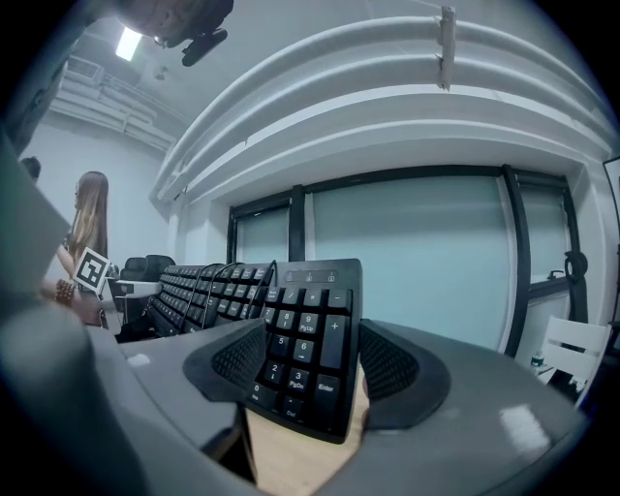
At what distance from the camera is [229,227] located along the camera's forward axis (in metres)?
1.517

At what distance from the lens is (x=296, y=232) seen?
3.695 ft

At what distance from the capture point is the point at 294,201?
1.163 m

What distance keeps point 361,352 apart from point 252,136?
1220mm

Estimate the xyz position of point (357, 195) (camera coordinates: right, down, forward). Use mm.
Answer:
(346, -385, 1016)

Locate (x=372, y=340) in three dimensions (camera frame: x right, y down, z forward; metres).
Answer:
(0.036, 0.054, 0.073)

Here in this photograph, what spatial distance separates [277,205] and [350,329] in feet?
4.162

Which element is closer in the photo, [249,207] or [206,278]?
[206,278]

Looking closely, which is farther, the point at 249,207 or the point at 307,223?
the point at 249,207

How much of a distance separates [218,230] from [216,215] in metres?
0.157

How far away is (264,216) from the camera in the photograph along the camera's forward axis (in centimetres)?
139.3

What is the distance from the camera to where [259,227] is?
1.424m

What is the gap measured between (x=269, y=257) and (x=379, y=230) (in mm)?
963

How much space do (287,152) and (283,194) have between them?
1.236 ft

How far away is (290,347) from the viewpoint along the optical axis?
0.286ft

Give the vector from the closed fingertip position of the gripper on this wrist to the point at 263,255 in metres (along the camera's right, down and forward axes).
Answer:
(-0.448, 0.024, 1.266)

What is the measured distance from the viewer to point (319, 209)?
45.33 inches

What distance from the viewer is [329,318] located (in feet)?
0.301

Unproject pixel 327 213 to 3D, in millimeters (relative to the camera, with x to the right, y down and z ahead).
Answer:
(132, -263, 1116)

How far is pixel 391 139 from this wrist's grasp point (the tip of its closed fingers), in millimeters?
901

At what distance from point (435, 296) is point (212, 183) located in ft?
7.106

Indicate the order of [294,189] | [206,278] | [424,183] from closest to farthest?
[206,278]
[424,183]
[294,189]

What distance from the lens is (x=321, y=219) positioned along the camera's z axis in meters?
1.139

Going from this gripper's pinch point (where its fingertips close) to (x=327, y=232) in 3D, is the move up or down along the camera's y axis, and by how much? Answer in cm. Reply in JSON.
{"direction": "up", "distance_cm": 16.3}

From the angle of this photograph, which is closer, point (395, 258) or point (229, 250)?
point (395, 258)

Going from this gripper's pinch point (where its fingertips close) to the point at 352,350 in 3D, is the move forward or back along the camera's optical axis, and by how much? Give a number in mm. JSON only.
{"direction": "back", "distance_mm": 26}

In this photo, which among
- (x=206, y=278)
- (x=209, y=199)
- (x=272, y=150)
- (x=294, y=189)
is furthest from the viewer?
(x=209, y=199)
